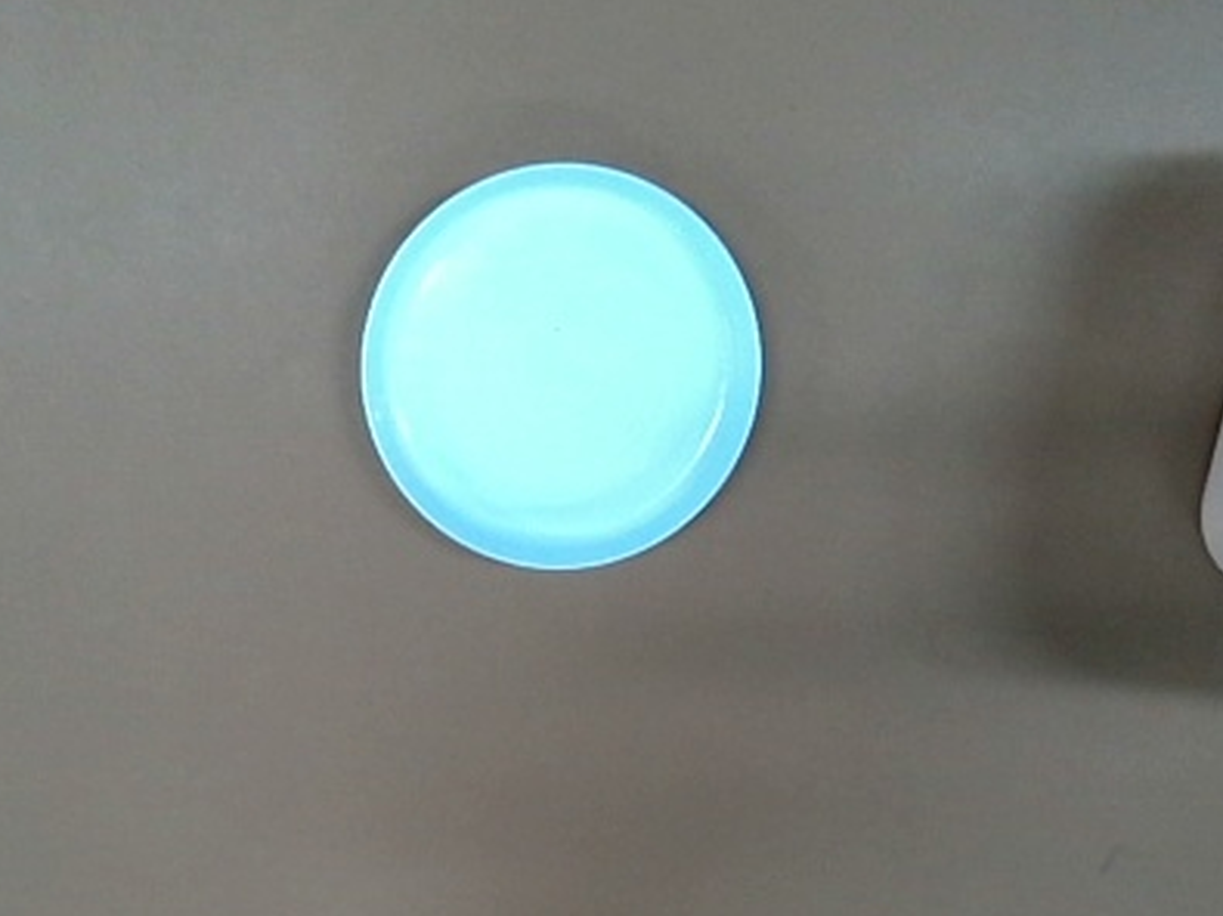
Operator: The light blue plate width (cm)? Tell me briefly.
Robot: Somewhere near 18.3cm.
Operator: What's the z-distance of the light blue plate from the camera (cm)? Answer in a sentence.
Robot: I'd say 55.8cm.
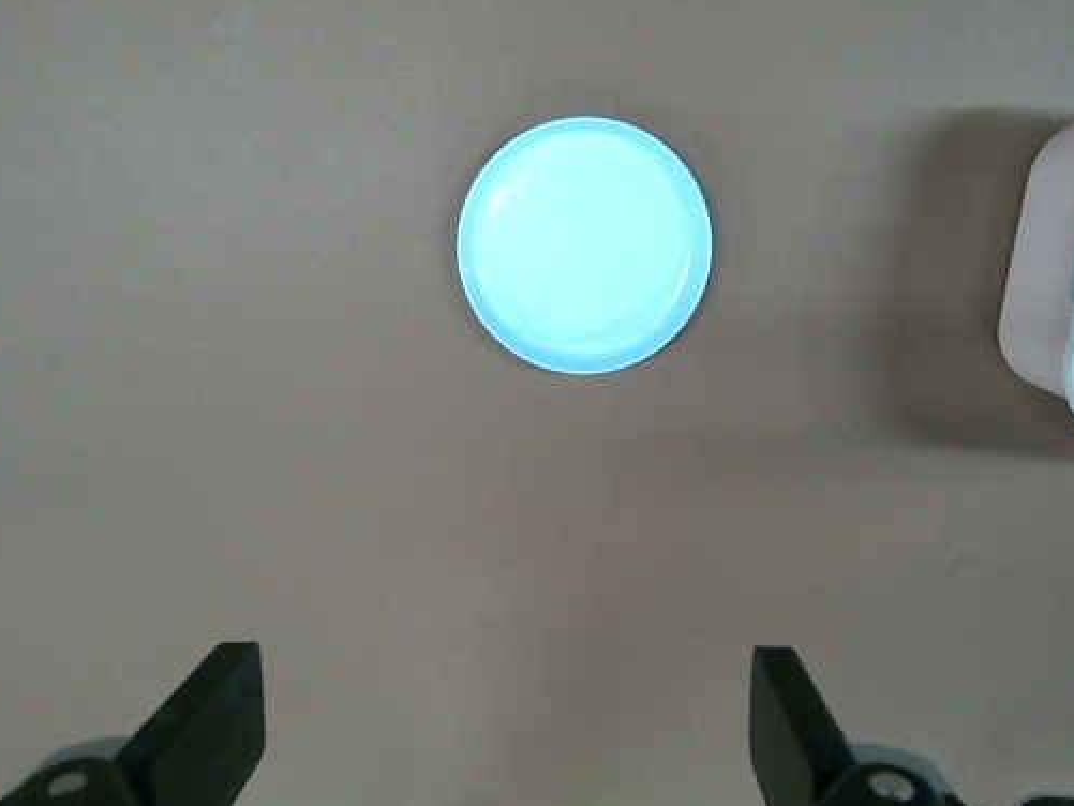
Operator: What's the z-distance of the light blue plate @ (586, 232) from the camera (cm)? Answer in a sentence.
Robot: I'd say 61.1cm.
